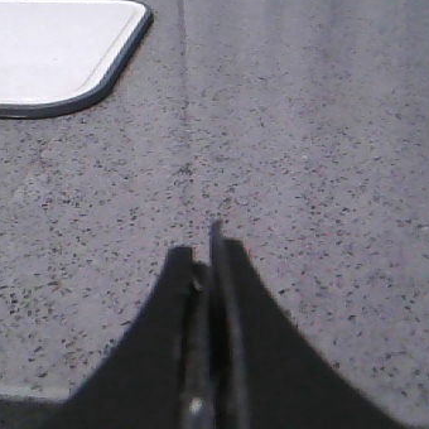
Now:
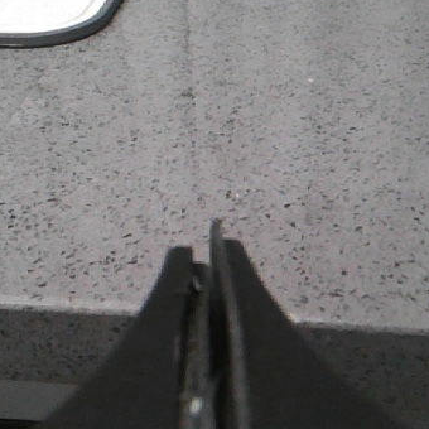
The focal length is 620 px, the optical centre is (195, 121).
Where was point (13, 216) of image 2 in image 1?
[14, 300]
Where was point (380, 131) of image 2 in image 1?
[372, 213]
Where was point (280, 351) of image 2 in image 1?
on the gripper
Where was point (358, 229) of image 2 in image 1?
[351, 317]
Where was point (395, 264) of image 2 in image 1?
[386, 355]
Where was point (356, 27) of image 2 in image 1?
[349, 100]
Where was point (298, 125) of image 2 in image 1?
[293, 205]
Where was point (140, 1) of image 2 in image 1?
[140, 70]
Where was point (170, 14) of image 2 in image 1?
[169, 84]
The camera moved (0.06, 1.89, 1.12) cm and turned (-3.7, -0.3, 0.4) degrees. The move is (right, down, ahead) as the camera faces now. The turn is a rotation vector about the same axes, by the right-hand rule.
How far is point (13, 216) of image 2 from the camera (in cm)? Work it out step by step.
In image 1: (14, 300)
Lens distortion: small
Without the rotation = (14, 300) rotated by (3.7, 0.3, -0.4) degrees = (22, 258)
Disparity in y = 258 - 216 = 42 px
Pixels from centre = 258 - 121 = 137 px
Depth = (focal length × move down - pixels from centre × move ahead) / disparity = (620 × 1.89 - 137 × 1.12) / 42 = (1171.8 - 153.44) / 42 = 1018.36 / 42 = 24.2 cm
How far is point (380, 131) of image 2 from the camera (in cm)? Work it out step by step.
In image 1: (372, 213)
Lens distortion: small
Without the rotation = (372, 213) rotated by (3.7, 0.3, -0.4) degrees = (375, 171)
Disparity in y = 171 - 131 = 40 px
Pixels from centre = 171 - 121 = 50 px
Depth = (focal length × move down - pixels from centre × move ahead) / disparity = (620 × 1.89 - 50 × 1.12) / 40 = (1171.8 - 56) / 40 = 1115.8 / 40 = 27.9 cm
